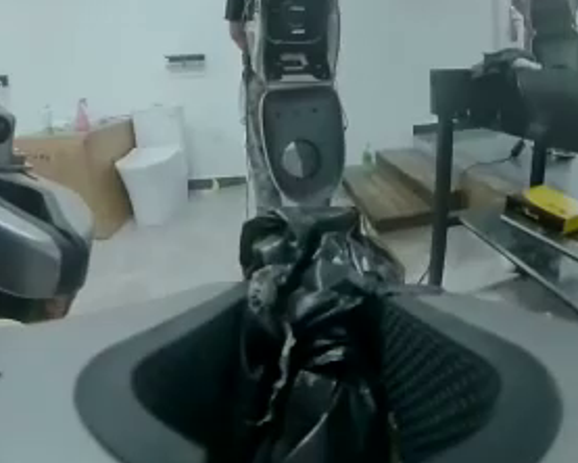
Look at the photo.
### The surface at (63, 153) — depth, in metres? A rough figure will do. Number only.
1.53

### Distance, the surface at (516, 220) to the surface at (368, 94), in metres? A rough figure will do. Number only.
1.66

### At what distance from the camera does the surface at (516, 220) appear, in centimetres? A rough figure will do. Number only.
89

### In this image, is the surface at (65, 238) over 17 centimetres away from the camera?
nope

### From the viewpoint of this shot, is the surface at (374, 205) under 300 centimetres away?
yep

